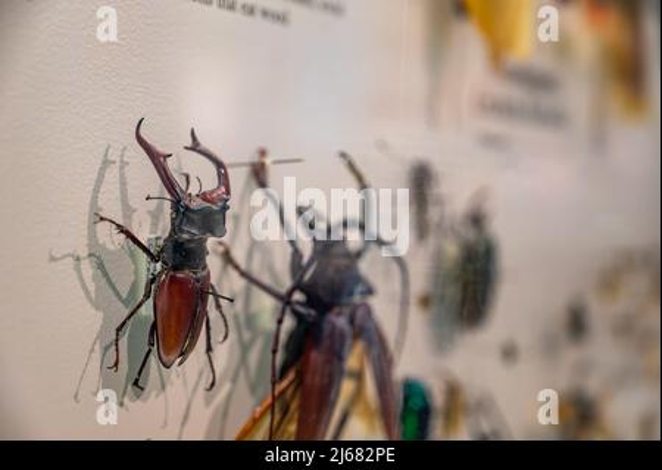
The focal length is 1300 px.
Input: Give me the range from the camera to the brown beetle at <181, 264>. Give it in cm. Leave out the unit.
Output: 33.9
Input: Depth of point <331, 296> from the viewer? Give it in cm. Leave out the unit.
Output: 38.5
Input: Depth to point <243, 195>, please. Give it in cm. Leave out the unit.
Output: 35.8
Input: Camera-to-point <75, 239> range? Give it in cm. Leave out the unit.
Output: 31.9
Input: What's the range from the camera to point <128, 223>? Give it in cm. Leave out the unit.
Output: 32.9
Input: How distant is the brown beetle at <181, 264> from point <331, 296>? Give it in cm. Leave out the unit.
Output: 6.2
